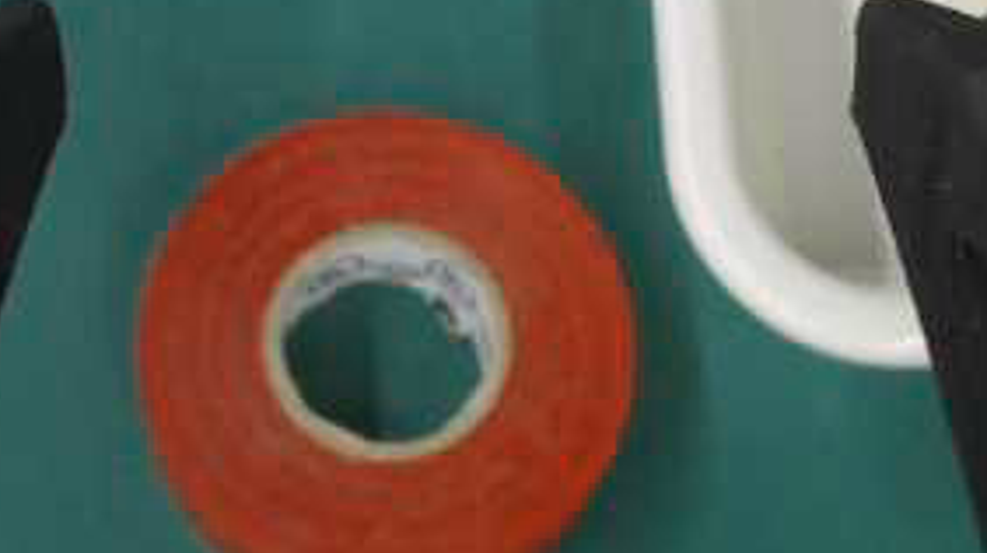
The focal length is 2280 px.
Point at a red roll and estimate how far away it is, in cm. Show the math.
Position in the image: (383, 530)
Edge pixels: (138, 365), (631, 365)
Size in the image = 631 − 138 = 493 px
Physical size ≈ 7.2 cm
Depth = focal length × physical size ÷ size in the image = 2280 × 7.2 ÷ 493 = 33.3 cm
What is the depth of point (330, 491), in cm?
32.1
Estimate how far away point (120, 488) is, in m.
0.335
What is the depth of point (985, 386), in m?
0.129
